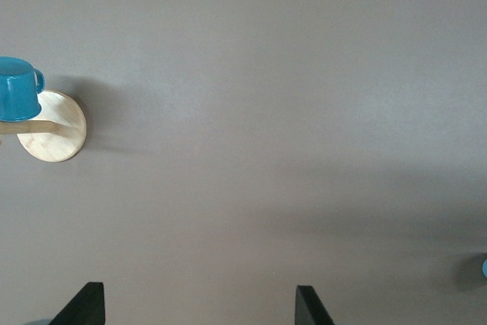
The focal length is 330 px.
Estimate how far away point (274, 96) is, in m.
0.58
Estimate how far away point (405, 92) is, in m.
0.57
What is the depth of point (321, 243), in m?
0.62
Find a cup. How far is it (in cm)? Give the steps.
Location: (12, 84)
Opposite edges: (12, 57), (12, 121)
Size in pixels = 121 - 57 = 64 px
Real size ≈ 9.0 cm
Depth = focal length * real size / size in pixels = 330 * 9.0 / 64 = 46.4 cm
